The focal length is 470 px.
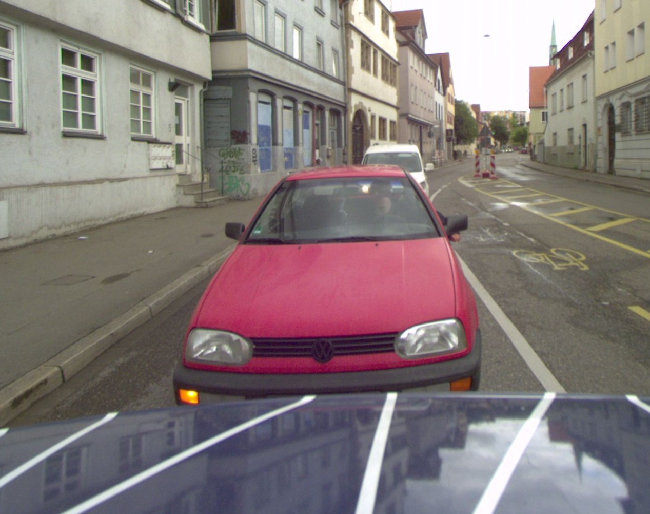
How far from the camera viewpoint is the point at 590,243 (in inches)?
301

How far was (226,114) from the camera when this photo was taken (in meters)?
14.4

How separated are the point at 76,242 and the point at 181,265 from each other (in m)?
2.95

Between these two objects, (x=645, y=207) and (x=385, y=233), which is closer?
(x=385, y=233)

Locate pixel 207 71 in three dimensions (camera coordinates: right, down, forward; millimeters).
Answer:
(-3339, -5315, 13264)

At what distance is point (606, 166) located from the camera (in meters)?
23.7

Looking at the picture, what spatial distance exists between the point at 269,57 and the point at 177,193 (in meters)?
5.78

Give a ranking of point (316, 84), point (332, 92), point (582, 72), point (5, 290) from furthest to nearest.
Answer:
point (582, 72) > point (332, 92) > point (316, 84) > point (5, 290)

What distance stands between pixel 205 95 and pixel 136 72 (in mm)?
3833

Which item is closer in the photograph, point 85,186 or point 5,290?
point 5,290

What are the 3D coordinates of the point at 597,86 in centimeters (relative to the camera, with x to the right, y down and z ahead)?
(1560, -951, 2345)

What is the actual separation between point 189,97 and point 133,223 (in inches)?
174

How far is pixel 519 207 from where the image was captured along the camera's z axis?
1254 centimetres

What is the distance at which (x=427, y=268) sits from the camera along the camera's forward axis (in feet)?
10.0

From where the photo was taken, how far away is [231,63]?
13848 mm

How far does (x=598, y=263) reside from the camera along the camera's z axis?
6395mm

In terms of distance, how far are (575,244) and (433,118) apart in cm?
3962

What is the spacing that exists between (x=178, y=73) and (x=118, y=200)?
3790 mm

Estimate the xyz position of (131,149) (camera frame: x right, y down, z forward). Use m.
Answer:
(-4.12, -2.39, 10.62)

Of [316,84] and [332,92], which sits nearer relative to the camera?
[316,84]

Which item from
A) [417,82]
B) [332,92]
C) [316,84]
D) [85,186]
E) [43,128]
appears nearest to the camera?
[43,128]

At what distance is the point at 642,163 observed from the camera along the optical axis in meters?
18.8

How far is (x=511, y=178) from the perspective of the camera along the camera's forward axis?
78.4ft
